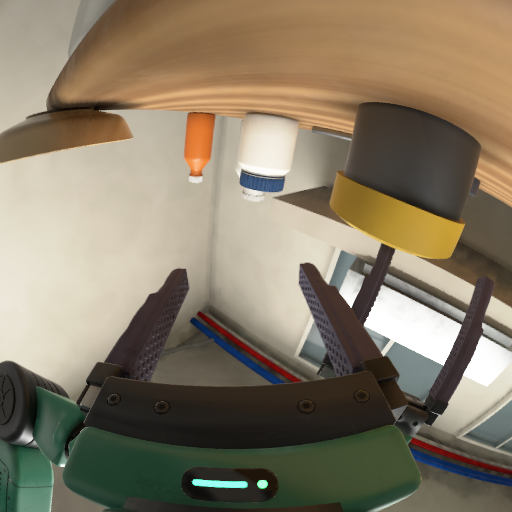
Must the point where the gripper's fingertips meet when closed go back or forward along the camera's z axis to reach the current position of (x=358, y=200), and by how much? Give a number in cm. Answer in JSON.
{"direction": "back", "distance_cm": 3.5}

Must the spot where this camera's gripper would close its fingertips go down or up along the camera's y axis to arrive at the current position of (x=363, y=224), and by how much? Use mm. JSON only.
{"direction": "up", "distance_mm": 34}

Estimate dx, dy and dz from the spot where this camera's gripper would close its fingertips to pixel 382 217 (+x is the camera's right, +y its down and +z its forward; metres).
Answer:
(0.083, -0.037, -0.046)

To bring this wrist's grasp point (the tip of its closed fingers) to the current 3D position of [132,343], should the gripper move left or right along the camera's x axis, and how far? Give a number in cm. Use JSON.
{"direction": "left", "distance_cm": 4.3}

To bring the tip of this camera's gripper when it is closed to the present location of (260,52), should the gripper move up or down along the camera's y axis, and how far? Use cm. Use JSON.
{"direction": "up", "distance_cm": 10.0}

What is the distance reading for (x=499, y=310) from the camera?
0.408m

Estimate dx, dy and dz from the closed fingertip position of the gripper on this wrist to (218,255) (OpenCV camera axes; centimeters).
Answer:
(-29.3, -1.9, 170.3)

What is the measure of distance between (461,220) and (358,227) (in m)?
0.086

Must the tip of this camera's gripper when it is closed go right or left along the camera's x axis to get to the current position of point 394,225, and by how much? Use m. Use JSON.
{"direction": "right", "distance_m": 0.089}

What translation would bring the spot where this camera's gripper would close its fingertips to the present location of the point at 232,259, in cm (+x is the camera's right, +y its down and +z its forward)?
(-17.1, 1.2, 161.8)

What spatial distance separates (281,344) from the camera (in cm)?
178.2

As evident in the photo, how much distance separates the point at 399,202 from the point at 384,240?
2.5cm

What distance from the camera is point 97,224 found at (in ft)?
3.341

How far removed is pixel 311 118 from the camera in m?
0.302

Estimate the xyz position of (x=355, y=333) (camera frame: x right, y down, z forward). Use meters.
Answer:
(0.042, 0.032, 0.088)

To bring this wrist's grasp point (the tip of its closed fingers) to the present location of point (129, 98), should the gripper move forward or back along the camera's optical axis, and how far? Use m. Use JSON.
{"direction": "forward", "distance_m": 0.041}

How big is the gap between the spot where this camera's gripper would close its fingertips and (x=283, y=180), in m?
0.298

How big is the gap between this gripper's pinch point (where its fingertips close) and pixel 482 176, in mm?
340

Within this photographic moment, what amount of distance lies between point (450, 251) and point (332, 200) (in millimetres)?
94

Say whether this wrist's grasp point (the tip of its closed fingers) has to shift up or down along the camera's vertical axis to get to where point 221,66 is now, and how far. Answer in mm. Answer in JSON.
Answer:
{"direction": "up", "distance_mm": 118}
